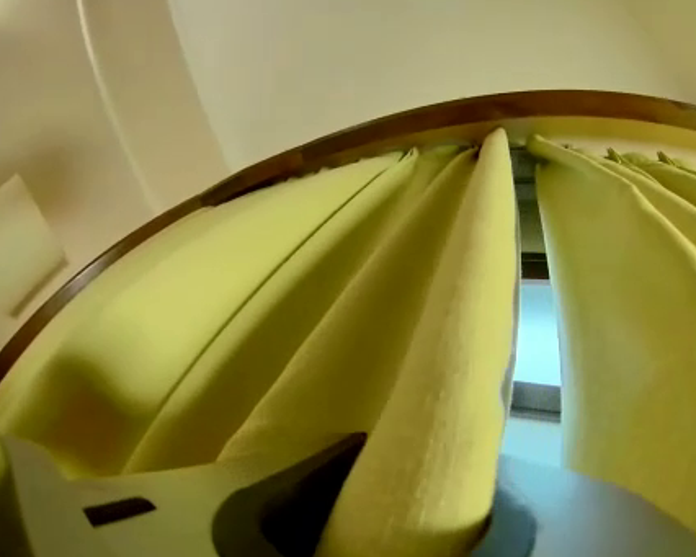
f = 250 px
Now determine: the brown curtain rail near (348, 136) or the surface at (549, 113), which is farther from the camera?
brown curtain rail near (348, 136)
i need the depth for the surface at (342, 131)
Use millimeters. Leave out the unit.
727
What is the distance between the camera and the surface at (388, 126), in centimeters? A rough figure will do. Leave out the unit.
65
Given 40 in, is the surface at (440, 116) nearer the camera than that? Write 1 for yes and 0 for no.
1
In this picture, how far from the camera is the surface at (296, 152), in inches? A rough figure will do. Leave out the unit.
32
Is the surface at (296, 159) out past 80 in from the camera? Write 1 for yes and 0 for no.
0
